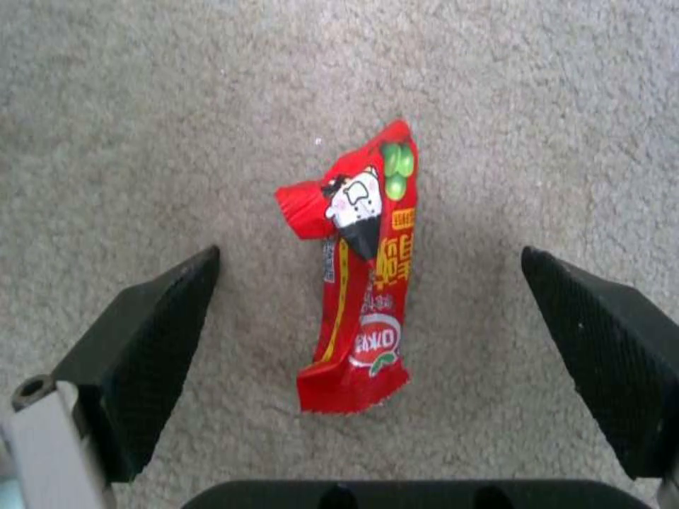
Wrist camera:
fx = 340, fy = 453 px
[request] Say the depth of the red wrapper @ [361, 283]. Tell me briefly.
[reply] Close to 3.9 inches.
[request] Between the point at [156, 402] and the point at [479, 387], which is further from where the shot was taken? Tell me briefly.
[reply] The point at [479, 387] sits farther back.
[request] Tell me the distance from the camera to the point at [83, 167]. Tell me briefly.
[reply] It's roughly 4.6 inches from the lens.
